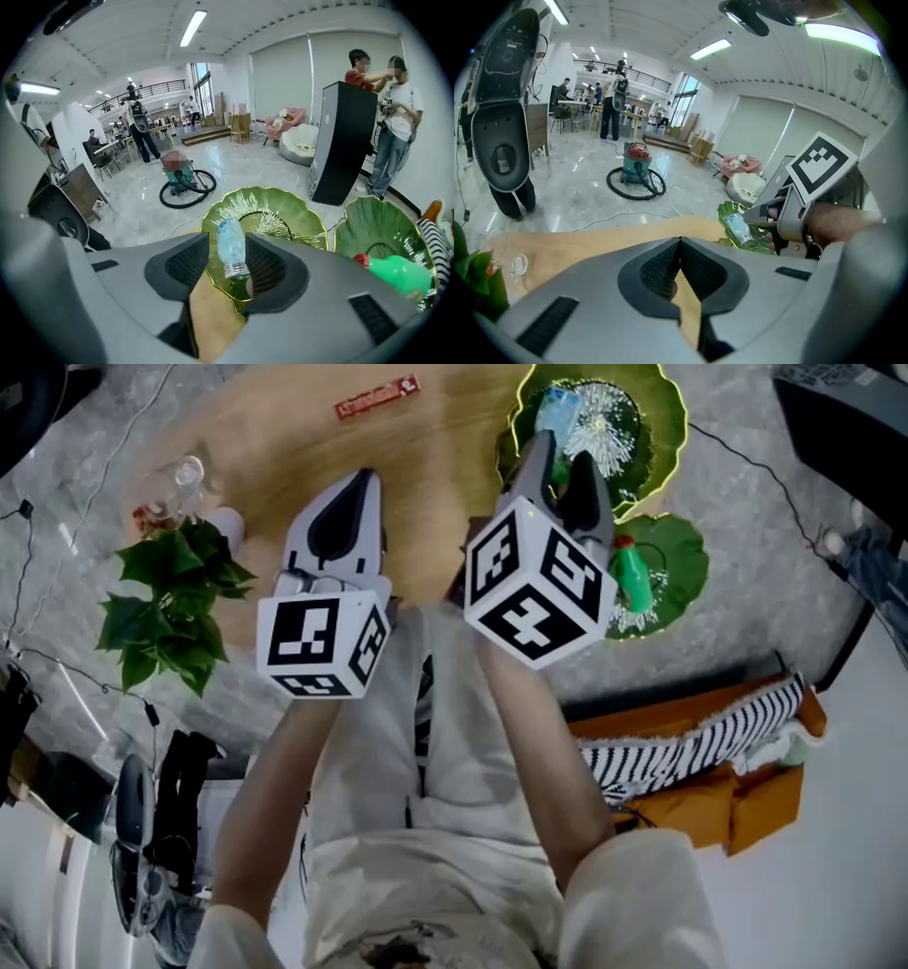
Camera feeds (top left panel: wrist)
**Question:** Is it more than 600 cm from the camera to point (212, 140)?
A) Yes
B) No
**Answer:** B)

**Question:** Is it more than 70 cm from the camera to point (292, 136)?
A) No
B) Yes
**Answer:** B)

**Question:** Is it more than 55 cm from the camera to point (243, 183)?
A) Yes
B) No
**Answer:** A)

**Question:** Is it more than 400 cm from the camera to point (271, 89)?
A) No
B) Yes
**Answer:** A)

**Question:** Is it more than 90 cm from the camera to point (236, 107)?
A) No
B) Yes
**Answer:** B)

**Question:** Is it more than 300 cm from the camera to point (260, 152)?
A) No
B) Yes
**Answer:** A)

